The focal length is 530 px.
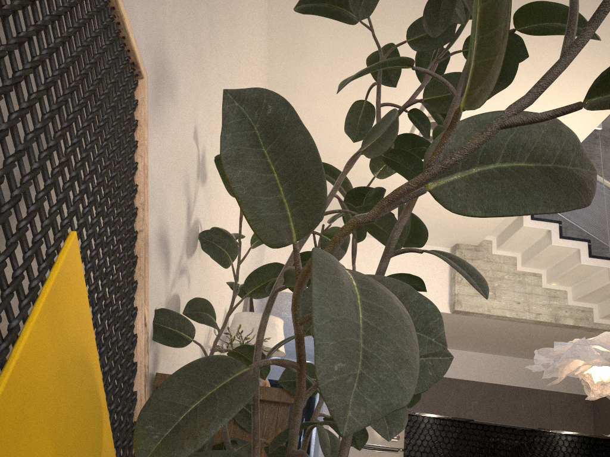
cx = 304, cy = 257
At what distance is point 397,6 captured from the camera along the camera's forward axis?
3.15 metres

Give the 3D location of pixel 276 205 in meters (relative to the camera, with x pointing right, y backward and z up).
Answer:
(-0.03, -0.57, 0.06)

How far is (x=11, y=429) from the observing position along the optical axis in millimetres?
364

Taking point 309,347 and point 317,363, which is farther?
point 309,347

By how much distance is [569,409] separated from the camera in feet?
24.2

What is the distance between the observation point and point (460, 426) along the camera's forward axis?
7.53m

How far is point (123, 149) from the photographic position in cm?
78

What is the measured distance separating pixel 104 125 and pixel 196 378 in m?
0.35

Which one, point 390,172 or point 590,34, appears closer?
point 590,34

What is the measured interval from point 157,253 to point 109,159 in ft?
2.56

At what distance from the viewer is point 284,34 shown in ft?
11.3

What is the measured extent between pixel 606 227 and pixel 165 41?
5.41 meters

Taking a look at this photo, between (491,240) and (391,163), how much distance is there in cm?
530

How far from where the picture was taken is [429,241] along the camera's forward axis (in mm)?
6331

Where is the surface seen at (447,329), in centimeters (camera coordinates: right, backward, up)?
(185, -686, -94)

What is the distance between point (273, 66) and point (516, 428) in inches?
248

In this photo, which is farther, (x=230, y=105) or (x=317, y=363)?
(x=230, y=105)

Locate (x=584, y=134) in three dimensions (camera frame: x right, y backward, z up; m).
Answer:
(2.15, -4.07, 0.95)

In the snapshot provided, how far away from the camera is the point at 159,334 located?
60.3 inches

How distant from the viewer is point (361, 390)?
1.28 feet

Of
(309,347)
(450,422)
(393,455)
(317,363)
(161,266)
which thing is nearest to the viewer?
(317,363)

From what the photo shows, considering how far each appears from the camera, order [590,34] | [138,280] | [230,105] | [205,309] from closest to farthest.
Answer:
[590,34] < [230,105] < [138,280] < [205,309]

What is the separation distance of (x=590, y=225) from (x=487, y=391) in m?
2.97
